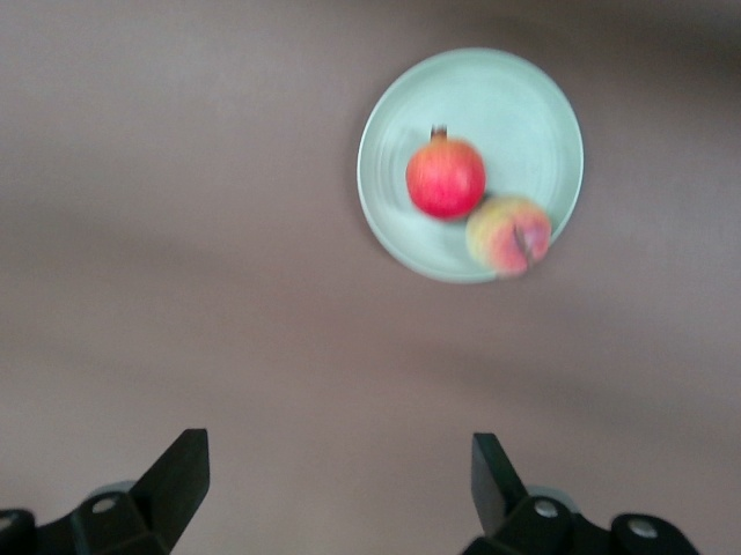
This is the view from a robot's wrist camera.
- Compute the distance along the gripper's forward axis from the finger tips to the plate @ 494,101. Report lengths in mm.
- roughly 311 millimetres
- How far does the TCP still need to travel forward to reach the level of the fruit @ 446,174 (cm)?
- roughly 25.6 centimetres
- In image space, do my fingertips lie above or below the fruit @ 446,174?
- below
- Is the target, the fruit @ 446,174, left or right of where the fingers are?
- right
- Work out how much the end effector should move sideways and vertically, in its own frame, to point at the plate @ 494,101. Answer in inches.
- right 5.4 inches, up 8.1 inches
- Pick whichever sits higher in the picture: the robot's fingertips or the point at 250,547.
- the robot's fingertips
